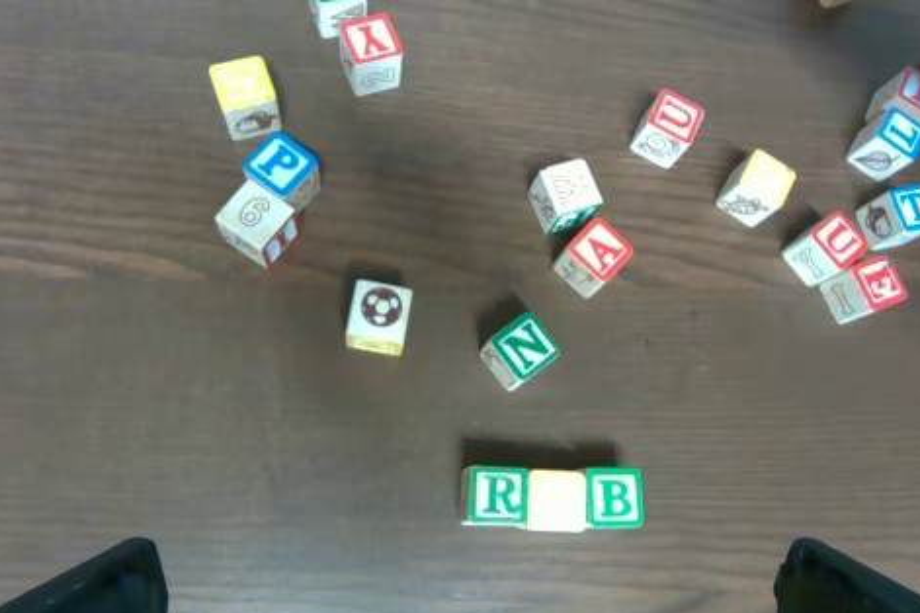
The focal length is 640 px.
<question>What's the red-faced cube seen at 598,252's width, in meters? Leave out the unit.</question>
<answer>0.040</answer>
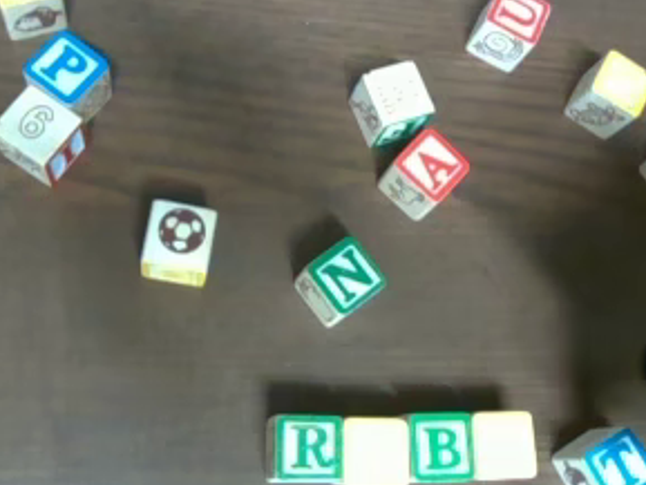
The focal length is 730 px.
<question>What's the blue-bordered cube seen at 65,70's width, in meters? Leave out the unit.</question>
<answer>0.036</answer>
